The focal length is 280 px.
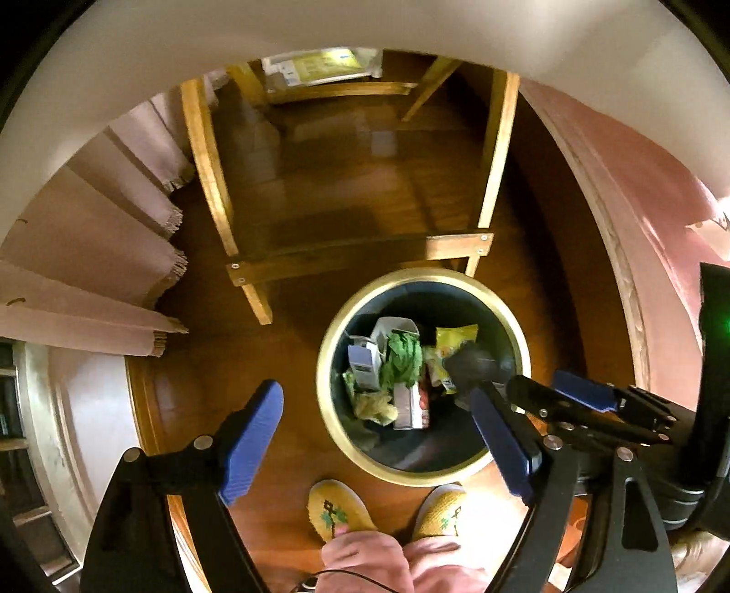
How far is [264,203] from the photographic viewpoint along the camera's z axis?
1.854 feet

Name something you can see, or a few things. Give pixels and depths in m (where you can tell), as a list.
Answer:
- yellow packet (456, 338)
- dark grey crumpled ball (475, 365)
- red-and-white carton (411, 406): 0.412 m
- green crumpled wrapper (402, 361): 0.418 m
- white carton (365, 361): 0.390 m

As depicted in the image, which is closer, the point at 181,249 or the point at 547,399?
the point at 547,399

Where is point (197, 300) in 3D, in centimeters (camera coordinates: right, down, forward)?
(-36.4, -2.6, 50.0)

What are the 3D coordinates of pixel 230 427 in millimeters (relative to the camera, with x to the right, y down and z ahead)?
(-48, 38, 80)

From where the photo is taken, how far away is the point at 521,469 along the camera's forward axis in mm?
66

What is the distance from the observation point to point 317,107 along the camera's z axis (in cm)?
63.4

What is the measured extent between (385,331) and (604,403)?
0.321m

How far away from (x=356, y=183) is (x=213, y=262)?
0.361 m

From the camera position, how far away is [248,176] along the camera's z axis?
0.575 meters

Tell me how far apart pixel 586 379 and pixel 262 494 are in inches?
22.44

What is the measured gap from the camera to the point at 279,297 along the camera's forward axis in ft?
1.709

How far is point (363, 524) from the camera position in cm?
41.6

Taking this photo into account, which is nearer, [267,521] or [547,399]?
[547,399]

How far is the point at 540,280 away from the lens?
57.7 centimetres

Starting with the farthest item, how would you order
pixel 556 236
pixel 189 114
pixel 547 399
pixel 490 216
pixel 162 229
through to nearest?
pixel 556 236, pixel 162 229, pixel 490 216, pixel 189 114, pixel 547 399

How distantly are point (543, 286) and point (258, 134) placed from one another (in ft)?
2.710

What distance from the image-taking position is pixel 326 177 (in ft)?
1.937
